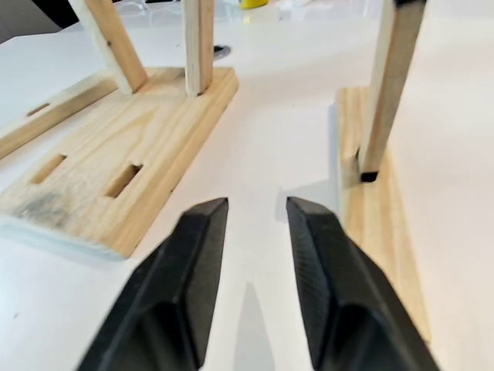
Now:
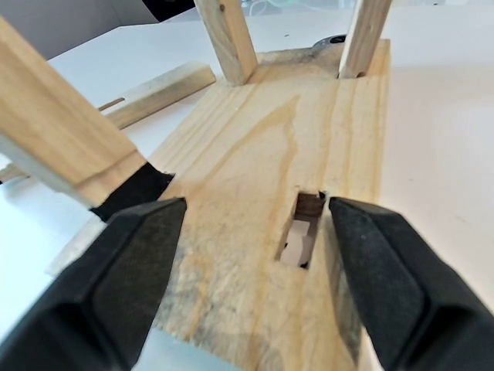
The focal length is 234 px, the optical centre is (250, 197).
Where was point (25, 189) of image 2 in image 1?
out of view
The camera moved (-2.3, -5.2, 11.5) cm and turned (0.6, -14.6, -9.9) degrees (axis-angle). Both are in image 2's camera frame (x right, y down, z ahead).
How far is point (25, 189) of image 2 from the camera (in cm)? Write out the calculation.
In image 1: out of view, so can't triangulate
Depth by eye ≈ 20.3 cm
